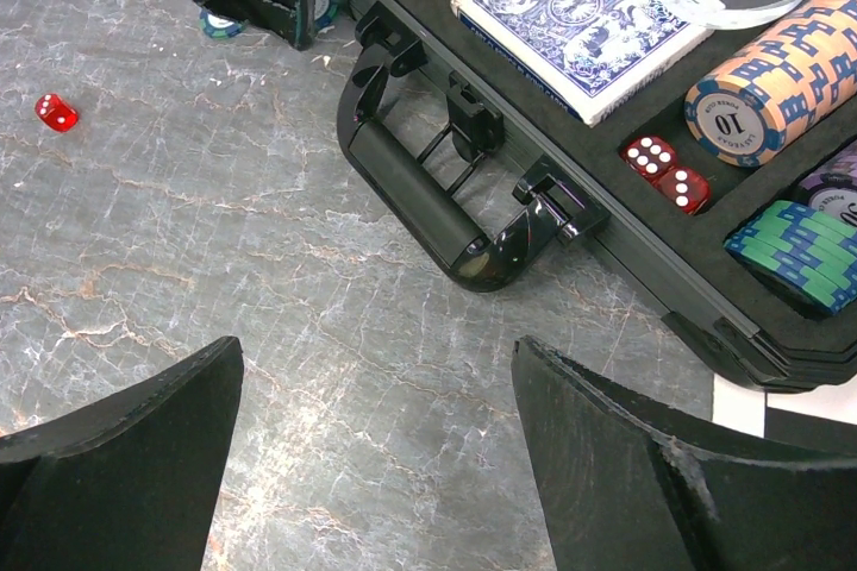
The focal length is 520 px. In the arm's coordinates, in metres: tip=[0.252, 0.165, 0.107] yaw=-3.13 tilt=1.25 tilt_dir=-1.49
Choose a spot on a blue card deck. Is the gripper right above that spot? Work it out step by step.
Blue card deck: pixel (583, 41)
Spot straight below the gripper: (422, 394)
Offset right in the image ≈ 0.079 m
Offset up in the image ≈ 0.131 m
Image right, in the arm's axes = (cos(yaw), sin(yaw)) = (cos(-3.13), sin(-3.13)) = (-1.000, -0.012)
Image up, in the arm's axes = (-sin(yaw), cos(yaw)) = (0.012, -1.000)
Move = offset right · image right + offset up · image up = 0.079 · (-1.000, -0.012) + 0.131 · (0.012, -1.000) = (-0.077, -0.132) m
New position = tip + move = (0.252, 0.165) + (-0.077, -0.132) = (0.175, 0.033) m
Distance to move = √((-0.077)² + (-0.132)²) = 0.153 m
Lined up (within 0.02 m)? 0.153 ≥ 0.02, so no
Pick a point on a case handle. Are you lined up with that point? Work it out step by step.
Case handle: pixel (439, 214)
Spot straight below the gripper: (422, 394)
Offset right in the image ≈ 0.013 m
Offset up in the image ≈ 0.078 m
Image right, in the arm's axes = (cos(yaw), sin(yaw)) = (cos(-3.13), sin(-3.13)) = (-1.000, -0.012)
Image up, in the arm's axes = (-sin(yaw), cos(yaw)) = (0.012, -1.000)
Move = offset right · image right + offset up · image up = 0.013 · (-1.000, -0.012) + 0.078 · (0.012, -1.000) = (-0.012, -0.078) m
New position = tip + move = (0.252, 0.165) + (-0.012, -0.078) = (0.240, 0.087) m
Distance to move = √((-0.012)² + (-0.078)²) = 0.079 m
Lined up (within 0.02 m)? 0.079 ≥ 0.02, so no
